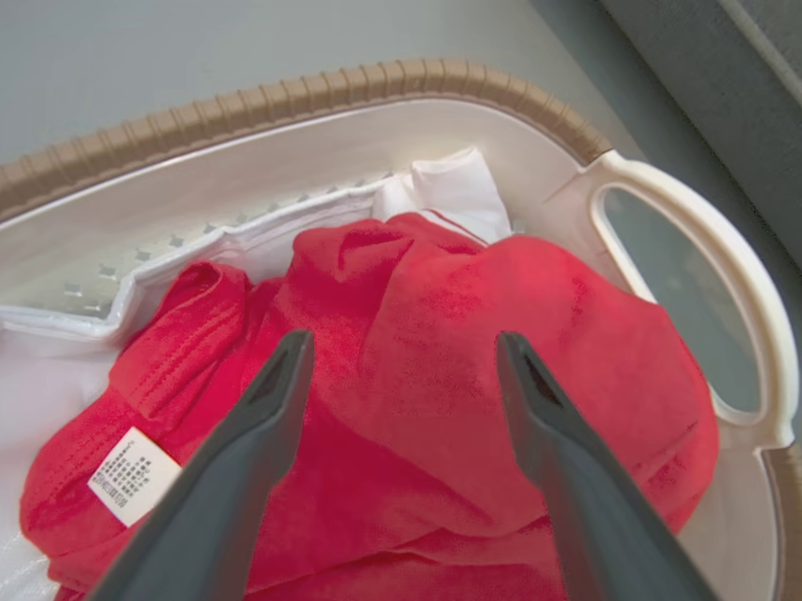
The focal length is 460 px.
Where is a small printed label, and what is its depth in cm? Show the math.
Location: (133, 475)
Edge pixels: (108, 507), (159, 447)
Apparent span = √((159 − 108)² + (507 − 447)²) = 79 px
Actual span ≈ 2.7 cm
Distance = focal length × actual span ÷ apparent span = 460 × 2.7 ÷ 79 = 15.7 cm
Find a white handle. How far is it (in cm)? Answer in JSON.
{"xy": [738, 281], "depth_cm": 14.1}
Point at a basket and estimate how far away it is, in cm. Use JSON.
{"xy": [355, 85], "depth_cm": 14.1}
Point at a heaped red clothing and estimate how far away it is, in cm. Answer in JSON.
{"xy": [448, 421], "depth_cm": 13.3}
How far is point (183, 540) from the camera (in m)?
0.061
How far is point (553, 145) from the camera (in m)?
0.164
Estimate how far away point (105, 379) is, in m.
0.177
